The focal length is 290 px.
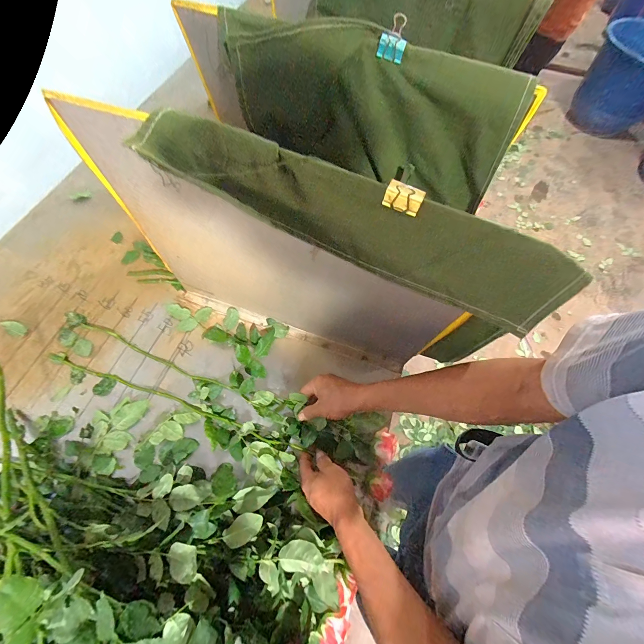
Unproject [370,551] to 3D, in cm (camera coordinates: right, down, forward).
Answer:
(5.7, 27.2, 35.0)

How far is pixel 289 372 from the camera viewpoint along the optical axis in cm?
60.1

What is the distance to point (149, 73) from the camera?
1075mm

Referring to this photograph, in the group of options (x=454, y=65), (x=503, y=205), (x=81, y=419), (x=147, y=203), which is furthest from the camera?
(x=503, y=205)

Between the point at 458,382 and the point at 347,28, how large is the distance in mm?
469

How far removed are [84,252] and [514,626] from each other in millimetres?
928

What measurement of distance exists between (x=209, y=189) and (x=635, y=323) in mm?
421

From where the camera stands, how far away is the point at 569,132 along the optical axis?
190.0 cm

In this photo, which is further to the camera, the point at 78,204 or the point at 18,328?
the point at 78,204

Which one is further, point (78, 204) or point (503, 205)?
point (503, 205)

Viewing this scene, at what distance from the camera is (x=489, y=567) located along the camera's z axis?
279mm

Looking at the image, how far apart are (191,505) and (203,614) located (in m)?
0.13

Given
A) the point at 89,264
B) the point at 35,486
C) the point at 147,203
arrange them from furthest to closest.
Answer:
the point at 89,264 > the point at 35,486 > the point at 147,203

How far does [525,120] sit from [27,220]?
40.84 inches

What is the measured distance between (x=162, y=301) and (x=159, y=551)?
44.5 centimetres

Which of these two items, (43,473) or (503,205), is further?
(503,205)

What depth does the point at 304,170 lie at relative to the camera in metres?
0.28

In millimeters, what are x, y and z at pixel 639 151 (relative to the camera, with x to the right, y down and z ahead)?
(1946, -1045, 1805)

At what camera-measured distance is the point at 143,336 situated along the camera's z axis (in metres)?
0.60

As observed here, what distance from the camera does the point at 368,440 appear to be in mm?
532

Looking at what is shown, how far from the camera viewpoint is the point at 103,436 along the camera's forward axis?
52.0 cm

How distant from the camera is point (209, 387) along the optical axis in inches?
22.48

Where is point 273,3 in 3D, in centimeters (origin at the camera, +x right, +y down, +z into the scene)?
(-10.2, -67.6, 62.5)
